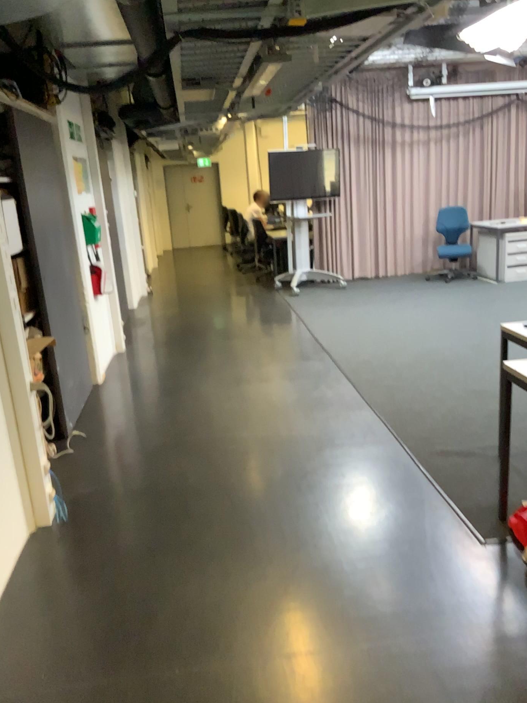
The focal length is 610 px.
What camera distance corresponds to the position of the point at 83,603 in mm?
2423

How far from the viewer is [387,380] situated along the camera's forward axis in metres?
4.78

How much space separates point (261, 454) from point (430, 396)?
140 cm

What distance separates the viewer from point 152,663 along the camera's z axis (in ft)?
6.87

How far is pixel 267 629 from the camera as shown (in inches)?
87.3

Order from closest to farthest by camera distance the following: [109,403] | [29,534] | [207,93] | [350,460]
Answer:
1. [29,534]
2. [350,460]
3. [207,93]
4. [109,403]

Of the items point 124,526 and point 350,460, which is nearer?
point 124,526

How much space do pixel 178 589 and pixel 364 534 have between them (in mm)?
857

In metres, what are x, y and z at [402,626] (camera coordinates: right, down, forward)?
(0.49, 0.98, 2.19)

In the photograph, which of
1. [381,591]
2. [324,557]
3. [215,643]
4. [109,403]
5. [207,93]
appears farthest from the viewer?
[109,403]

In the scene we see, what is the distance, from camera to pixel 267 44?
2.39m

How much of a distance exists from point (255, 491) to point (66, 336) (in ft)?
5.75

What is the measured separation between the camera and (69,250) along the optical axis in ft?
14.2

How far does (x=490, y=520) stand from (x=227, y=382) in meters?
2.60

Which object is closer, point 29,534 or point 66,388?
point 29,534

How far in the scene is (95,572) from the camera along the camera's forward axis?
8.60 ft

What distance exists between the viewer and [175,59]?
9.11 ft

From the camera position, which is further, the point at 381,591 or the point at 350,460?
the point at 350,460

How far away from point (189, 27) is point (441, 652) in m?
2.38

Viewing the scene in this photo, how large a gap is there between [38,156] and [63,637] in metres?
3.03

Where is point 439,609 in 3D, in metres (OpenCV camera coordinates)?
(0.65, 0.95, 2.27)

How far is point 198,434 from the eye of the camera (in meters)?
4.00

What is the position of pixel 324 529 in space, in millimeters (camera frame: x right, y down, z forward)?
(280, 814, 2827)
